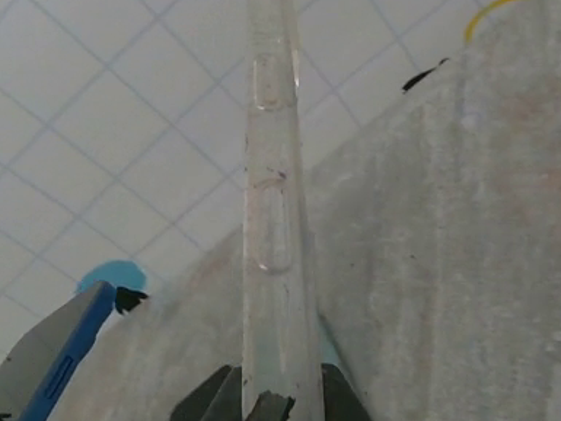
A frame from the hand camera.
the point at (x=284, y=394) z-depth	8 cm
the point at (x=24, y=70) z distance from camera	47 cm
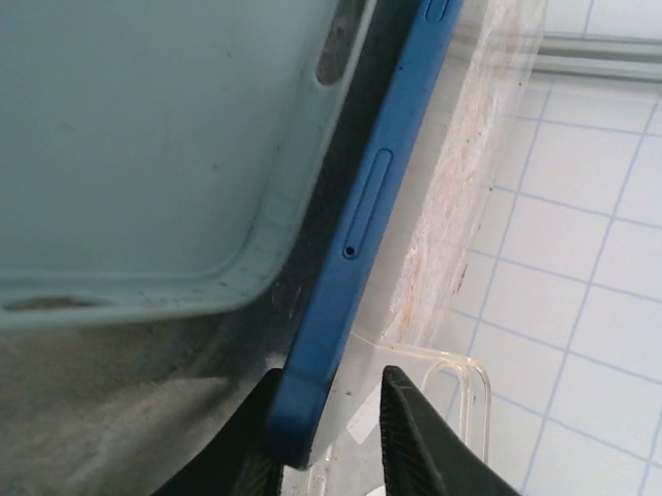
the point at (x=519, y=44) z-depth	29 cm
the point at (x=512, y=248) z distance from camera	44 cm
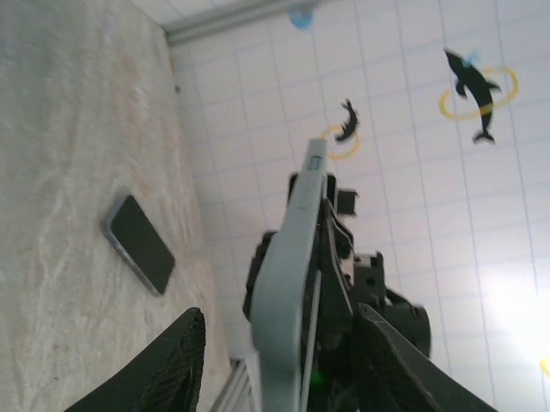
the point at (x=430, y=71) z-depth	63 cm
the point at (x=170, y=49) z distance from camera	72 cm
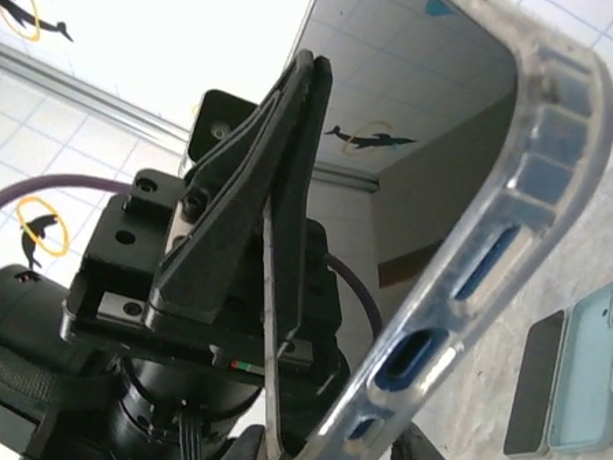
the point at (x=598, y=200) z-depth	58 cm
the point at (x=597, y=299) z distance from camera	49 cm
